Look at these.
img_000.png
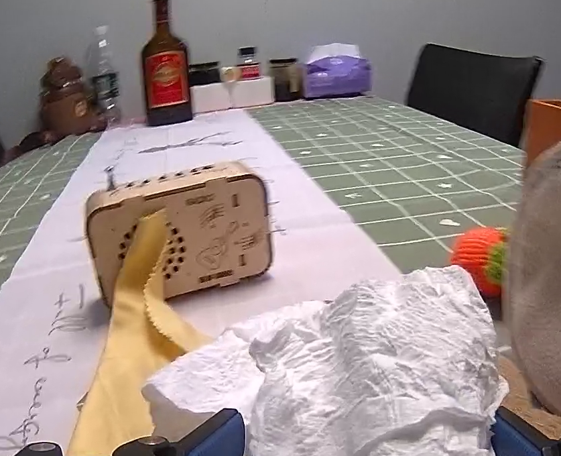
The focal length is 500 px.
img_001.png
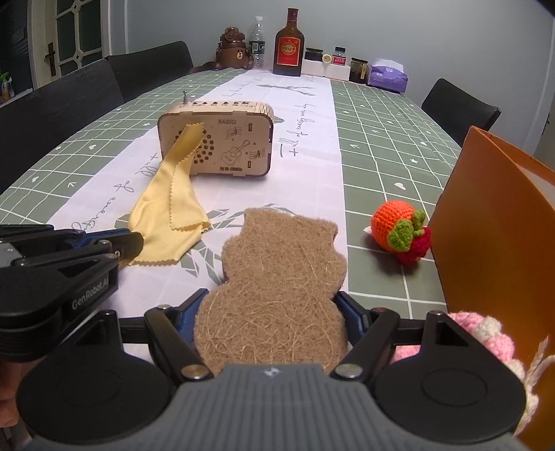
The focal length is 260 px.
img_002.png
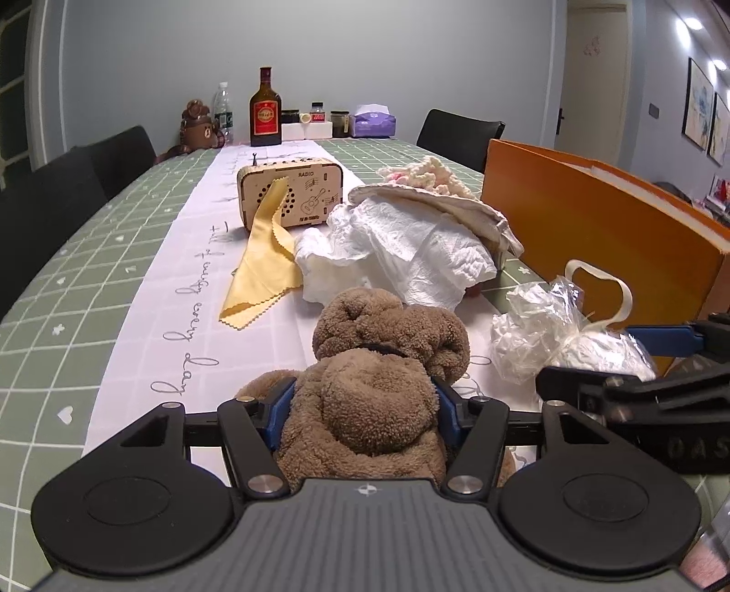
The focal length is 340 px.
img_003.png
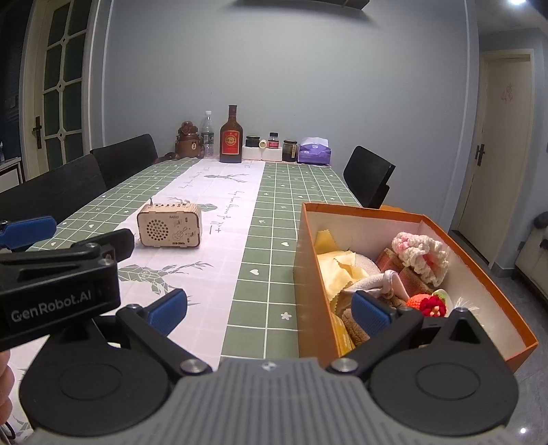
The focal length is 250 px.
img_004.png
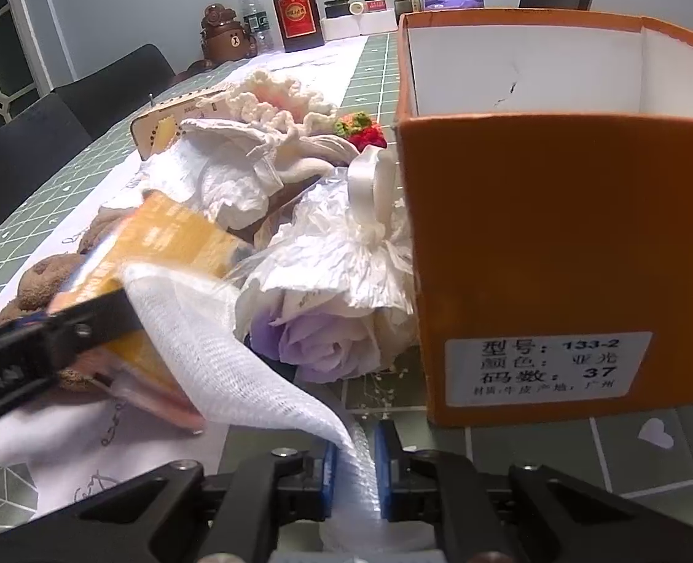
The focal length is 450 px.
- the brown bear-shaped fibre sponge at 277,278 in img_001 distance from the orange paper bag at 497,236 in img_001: 14.3 centimeters
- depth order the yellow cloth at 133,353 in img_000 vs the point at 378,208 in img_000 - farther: the point at 378,208 in img_000
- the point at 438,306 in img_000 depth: 15.3 centimeters
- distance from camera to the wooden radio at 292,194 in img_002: 34.9 centimeters
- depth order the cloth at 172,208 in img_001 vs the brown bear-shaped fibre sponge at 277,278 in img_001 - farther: the cloth
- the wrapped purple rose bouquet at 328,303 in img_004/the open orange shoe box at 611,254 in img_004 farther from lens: the wrapped purple rose bouquet
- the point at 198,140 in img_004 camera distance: 30.0 centimeters
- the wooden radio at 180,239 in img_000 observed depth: 30.3 centimeters
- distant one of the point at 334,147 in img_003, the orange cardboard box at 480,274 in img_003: the point at 334,147 in img_003
